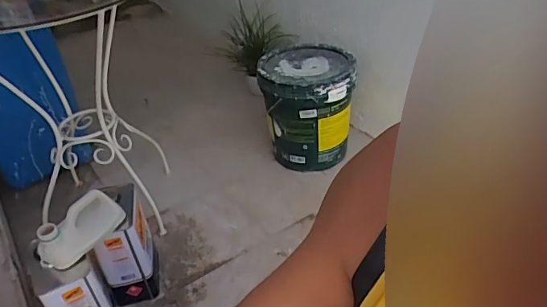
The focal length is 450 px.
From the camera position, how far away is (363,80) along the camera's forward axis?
1.380 meters

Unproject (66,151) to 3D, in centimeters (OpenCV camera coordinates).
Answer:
(-56.2, -0.5, 126.5)

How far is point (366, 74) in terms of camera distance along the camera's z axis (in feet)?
4.536

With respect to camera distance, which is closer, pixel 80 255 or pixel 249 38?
pixel 80 255

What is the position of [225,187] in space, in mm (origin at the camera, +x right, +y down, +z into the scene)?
(-141, 102, 1355)

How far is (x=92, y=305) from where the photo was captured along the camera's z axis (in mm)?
952

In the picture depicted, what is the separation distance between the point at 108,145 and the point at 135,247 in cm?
32.3

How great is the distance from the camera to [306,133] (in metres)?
1.392

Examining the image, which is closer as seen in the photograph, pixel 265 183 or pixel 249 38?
pixel 265 183

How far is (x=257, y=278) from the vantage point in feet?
3.781

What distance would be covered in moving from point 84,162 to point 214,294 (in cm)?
69.6

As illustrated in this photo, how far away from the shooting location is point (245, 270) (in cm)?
116.0

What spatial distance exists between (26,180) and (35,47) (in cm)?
53.3

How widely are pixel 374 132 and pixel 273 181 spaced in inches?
16.28

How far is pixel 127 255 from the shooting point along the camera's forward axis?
3.407ft

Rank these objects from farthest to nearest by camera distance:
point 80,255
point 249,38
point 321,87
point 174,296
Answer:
point 249,38 → point 321,87 → point 174,296 → point 80,255

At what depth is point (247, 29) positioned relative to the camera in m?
1.740

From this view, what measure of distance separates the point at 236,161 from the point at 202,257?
38.0 centimetres

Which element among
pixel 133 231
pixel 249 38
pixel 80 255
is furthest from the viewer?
pixel 249 38

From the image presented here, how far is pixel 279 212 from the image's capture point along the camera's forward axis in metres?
1.358

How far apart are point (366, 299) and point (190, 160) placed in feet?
4.138

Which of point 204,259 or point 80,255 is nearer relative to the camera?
point 80,255

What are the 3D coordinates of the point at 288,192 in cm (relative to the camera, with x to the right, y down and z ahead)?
(4.7, 12.2, 141.5)
